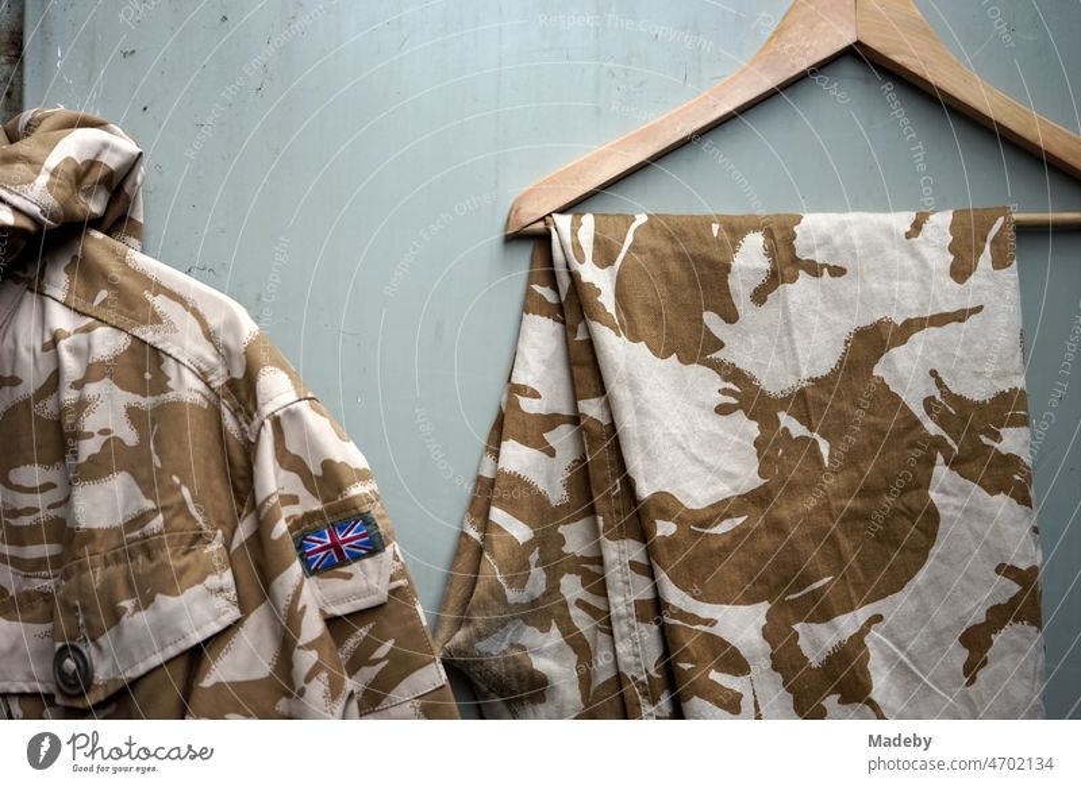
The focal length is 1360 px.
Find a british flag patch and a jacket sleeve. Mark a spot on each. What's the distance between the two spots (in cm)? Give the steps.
British flag patch: pixel (339, 543), depth ≈ 91.3 cm
Jacket sleeve: pixel (347, 562), depth ≈ 91.3 cm
Offset in the image plane ≈ 1.4 cm
Depth offset = 91.3 − 91.3 = 0.0 cm
Distance = √(offset in the image plane² + depth offset²) = √(1.4² + 0.0²) = 1.4 cm
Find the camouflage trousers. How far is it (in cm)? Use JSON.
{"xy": [758, 477], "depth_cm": 97.0}
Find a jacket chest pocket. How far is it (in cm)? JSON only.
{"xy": [134, 612], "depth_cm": 88.7}
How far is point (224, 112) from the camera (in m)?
0.993
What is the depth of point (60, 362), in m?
0.909
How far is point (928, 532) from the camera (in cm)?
96.9
